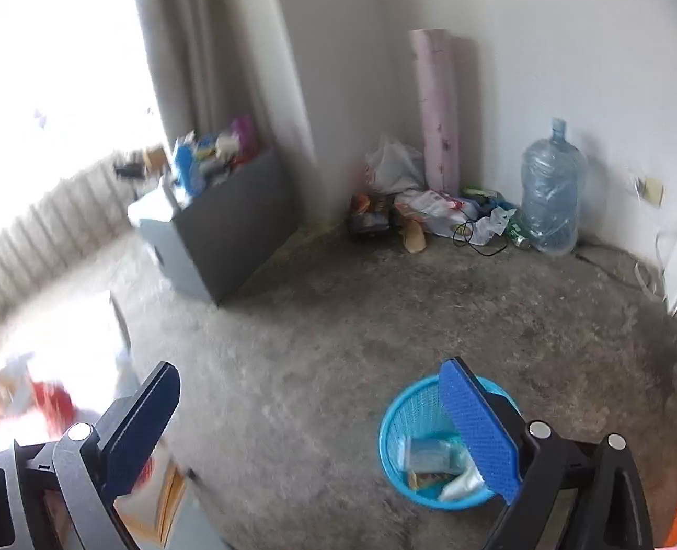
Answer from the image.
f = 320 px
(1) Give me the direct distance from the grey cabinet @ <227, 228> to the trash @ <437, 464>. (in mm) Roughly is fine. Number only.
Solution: 994
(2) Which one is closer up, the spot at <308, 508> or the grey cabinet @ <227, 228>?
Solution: spot at <308, 508>
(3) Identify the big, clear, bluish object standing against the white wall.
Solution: It is a large plastic water jug.
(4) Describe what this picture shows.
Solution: A gripper with blue pads is held above a bare concrete floor in a room with a blue basket, a grey cabinet by a bright window, and assorted items piled in the corner.
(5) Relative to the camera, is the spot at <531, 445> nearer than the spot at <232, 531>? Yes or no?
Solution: yes
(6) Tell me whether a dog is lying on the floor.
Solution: No, there is no dog.
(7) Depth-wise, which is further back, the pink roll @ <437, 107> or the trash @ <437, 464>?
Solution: pink roll
